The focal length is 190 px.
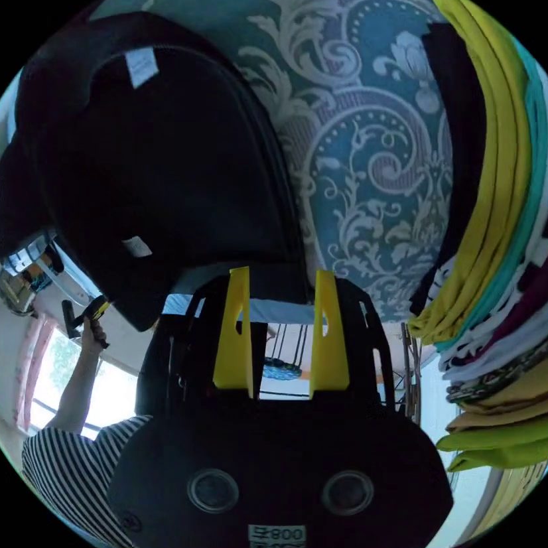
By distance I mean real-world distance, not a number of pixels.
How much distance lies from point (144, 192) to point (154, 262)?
0.13 meters

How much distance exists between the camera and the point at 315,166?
0.411 feet

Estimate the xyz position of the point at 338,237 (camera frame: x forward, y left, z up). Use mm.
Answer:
(168, -61, 34)

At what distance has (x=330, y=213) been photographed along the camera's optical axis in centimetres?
15.2

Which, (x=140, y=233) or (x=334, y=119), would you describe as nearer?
(x=334, y=119)

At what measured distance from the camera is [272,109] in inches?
3.93

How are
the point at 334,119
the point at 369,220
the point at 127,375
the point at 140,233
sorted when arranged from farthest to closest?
the point at 127,375, the point at 140,233, the point at 369,220, the point at 334,119

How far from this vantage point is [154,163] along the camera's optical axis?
0.454 ft

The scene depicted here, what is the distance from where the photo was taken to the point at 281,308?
0.29 metres

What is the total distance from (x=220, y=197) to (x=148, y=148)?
0.09 metres

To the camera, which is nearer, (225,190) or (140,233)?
(225,190)

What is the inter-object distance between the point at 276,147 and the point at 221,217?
0.09 m

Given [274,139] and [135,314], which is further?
[135,314]

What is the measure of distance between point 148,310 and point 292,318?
243mm

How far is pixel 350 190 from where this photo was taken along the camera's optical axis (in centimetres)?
13.2

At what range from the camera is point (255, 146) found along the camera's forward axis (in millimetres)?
114

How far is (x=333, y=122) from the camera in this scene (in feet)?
0.32

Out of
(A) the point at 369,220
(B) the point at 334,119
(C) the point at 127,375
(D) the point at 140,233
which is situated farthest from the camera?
(C) the point at 127,375

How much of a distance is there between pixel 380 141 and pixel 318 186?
59 mm

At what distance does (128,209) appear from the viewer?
192mm

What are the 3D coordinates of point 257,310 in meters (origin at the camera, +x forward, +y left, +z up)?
(0.317, 0.030, -0.063)

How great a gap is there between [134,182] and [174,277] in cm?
16.7

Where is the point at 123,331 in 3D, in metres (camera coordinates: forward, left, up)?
(2.236, 2.288, -0.851)
